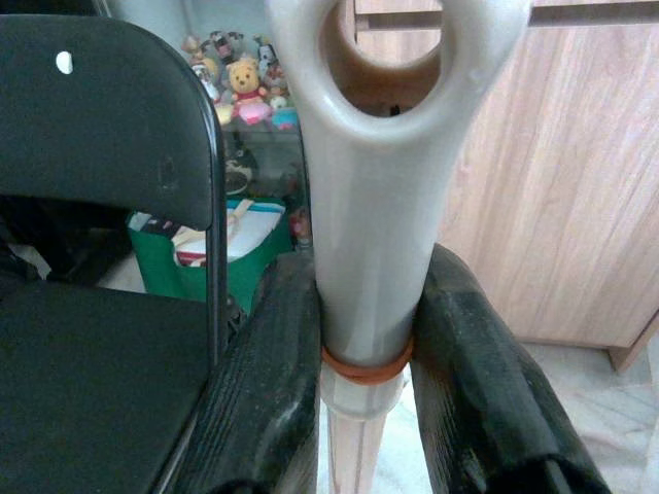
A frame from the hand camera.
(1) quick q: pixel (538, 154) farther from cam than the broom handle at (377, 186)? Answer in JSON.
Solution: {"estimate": true}
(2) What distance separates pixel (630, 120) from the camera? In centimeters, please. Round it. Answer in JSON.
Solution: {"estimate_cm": 55}
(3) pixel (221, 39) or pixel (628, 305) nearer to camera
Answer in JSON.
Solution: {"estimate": "pixel (628, 305)"}
